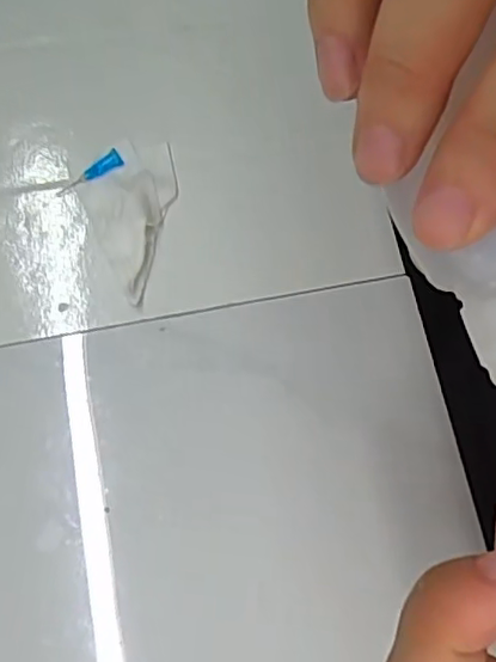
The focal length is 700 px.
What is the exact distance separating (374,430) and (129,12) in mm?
213

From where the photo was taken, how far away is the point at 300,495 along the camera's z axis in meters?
0.268

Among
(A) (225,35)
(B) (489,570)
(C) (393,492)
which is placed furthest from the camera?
(A) (225,35)

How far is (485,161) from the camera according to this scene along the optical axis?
0.109m

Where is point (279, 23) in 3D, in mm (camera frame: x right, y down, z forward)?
(14, -140, 306)

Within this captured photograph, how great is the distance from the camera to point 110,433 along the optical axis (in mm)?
267

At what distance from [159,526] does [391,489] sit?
0.086 m

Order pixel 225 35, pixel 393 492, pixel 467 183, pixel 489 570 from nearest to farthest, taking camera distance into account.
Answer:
pixel 467 183, pixel 489 570, pixel 393 492, pixel 225 35

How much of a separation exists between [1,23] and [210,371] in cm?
19.7

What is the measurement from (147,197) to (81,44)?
0.318ft

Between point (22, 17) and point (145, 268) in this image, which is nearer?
point (145, 268)

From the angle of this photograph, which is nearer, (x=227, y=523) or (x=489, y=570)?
(x=489, y=570)

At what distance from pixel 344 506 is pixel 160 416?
0.076 meters

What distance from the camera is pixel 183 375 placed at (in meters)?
0.273

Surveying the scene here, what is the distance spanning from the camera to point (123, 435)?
0.268 m

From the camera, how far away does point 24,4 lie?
31.1 cm

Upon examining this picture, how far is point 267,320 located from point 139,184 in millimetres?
75

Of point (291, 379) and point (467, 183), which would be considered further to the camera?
point (291, 379)

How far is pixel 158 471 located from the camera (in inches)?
10.55

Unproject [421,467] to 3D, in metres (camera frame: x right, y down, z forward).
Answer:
(0.063, 0.049, 0.264)

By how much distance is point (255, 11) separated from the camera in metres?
0.306

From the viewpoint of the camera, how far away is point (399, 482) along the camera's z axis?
26.5 centimetres

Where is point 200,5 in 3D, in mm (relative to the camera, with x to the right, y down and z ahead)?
(-22, -150, 308)
